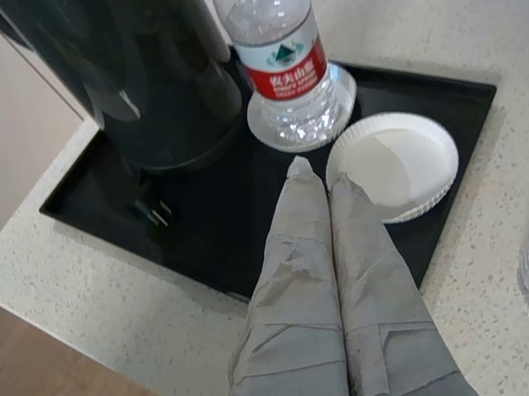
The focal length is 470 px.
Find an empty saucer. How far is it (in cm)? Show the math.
Position in the image: (394, 161)
Endpoints: (346, 129), (445, 196)
Size in the image = √((445 − 346)² + (196 − 129)²) = 120 px
Real size ≈ 10.5 cm
Depth = focal length × real size / size in the image = 470 × 10.5 / 120 = 41.1 cm
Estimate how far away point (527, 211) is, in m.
0.348
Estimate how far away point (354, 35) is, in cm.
48.9
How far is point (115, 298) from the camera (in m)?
0.387
